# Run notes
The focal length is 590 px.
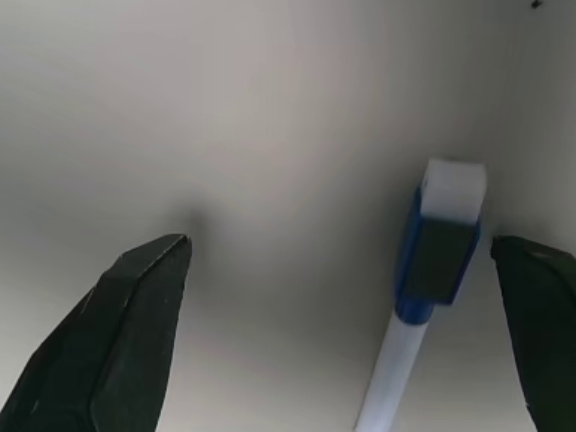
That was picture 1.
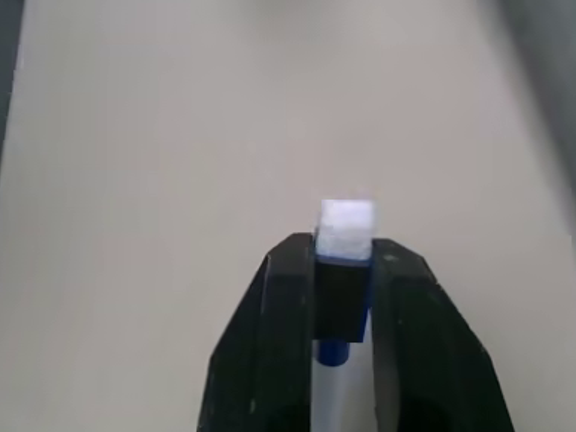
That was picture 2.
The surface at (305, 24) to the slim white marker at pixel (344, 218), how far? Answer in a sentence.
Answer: The surface at (305, 24) and the slim white marker at pixel (344, 218) are 11.6 cm apart.
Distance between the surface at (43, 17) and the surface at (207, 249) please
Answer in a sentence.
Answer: The actual distance between the surface at (43, 17) and the surface at (207, 249) is close to 10.6 cm.
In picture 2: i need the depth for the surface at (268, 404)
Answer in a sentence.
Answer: From the lens, the surface at (268, 404) is about 8.1 cm away.
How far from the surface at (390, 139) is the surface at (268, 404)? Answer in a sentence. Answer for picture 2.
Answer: The vector from the surface at (268, 404) to the surface at (390, 139) has a length of 15.4 cm.
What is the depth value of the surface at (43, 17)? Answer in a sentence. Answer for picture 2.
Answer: The camera's distance to the surface at (43, 17) comes out to 21.6 cm.
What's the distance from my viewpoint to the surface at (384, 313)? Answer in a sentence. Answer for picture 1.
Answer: From the lens, the surface at (384, 313) is about 14.0 cm away.
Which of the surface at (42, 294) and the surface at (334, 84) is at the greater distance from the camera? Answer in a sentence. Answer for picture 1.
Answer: Of the surface at (42, 294) and the surface at (334, 84), the one farther from the camera is the surface at (42, 294).
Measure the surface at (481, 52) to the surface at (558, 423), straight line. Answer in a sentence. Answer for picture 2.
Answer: The distance from the surface at (481, 52) to the surface at (558, 423) is 13.9 cm.
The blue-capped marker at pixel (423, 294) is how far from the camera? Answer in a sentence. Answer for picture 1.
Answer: Looking through the camera, the blue-capped marker at pixel (423, 294) is about 12.2 cm away.
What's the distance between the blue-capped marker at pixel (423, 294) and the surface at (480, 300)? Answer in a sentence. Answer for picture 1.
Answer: The distance from the blue-capped marker at pixel (423, 294) to the surface at (480, 300) is 1.8 cm.
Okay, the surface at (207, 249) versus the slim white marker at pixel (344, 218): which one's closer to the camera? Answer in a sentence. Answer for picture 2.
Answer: The surface at (207, 249) and the slim white marker at pixel (344, 218) differ in depth, and the closer of them is the slim white marker at pixel (344, 218).
